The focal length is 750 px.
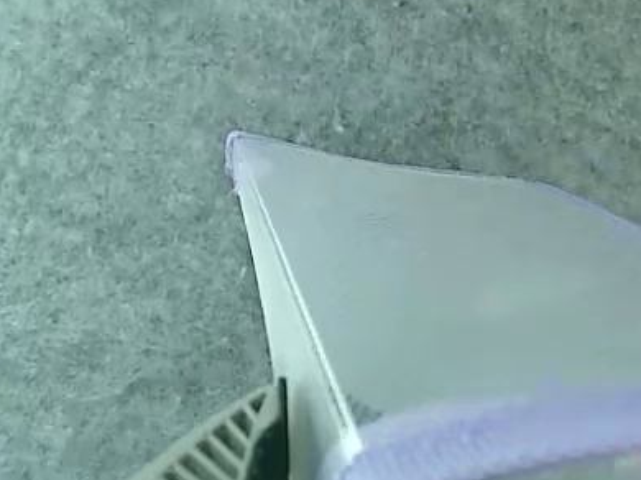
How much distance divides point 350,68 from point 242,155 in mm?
53

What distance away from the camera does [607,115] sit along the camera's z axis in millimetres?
282

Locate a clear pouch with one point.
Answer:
(484, 314)

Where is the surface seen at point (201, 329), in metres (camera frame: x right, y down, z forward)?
(-0.040, 0.030, 0.253)

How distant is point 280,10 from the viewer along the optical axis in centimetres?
25.5

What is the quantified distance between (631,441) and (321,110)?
0.620 feet

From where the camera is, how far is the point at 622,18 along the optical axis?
0.923 ft

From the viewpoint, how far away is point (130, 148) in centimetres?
24.7

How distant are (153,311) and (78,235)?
34 millimetres

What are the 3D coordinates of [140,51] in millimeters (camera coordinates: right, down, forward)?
(-58, -61, 247)

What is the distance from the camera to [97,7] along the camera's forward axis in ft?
0.799

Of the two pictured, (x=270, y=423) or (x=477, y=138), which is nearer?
(x=270, y=423)

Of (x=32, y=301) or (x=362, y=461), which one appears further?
(x=32, y=301)

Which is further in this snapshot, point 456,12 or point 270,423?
point 456,12

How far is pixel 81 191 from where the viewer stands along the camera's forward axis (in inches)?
9.65

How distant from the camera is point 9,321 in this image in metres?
0.242

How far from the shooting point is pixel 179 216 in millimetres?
251

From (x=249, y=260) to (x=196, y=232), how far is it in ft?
0.065
